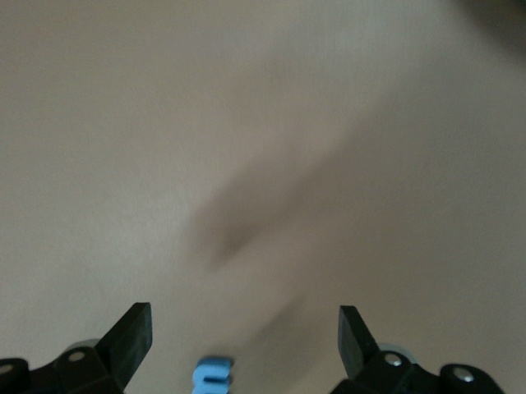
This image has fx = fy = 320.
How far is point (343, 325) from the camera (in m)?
0.14
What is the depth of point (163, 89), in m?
0.19
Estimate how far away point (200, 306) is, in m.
0.21
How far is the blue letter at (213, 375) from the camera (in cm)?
22.2
